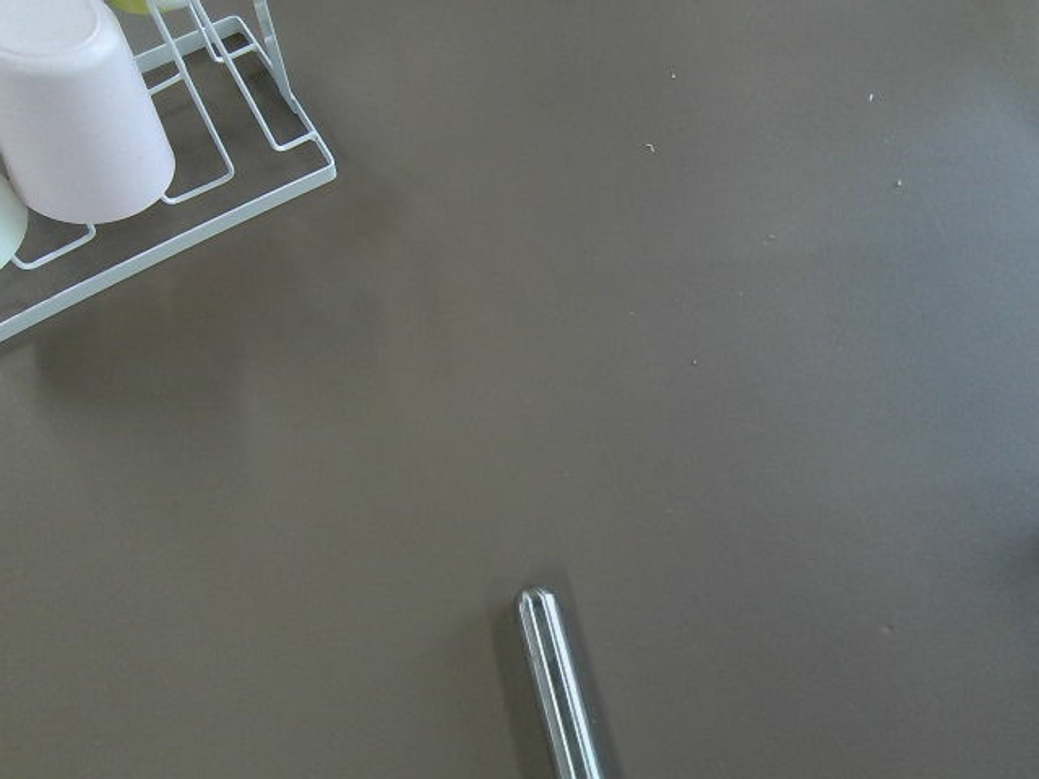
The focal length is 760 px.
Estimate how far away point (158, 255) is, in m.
0.443
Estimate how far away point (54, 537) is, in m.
0.396
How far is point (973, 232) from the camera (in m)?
0.520
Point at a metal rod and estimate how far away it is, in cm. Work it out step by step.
Location: (549, 658)
Opposite edges: (536, 691), (577, 680)
Span in pixels = √((577 - 536)² + (691 - 680)²) = 42 px
Physical span ≈ 2.2 cm
Distance from the camera = focal length × physical span / span in pixels = 760 × 2.2 / 42 = 39.8 cm
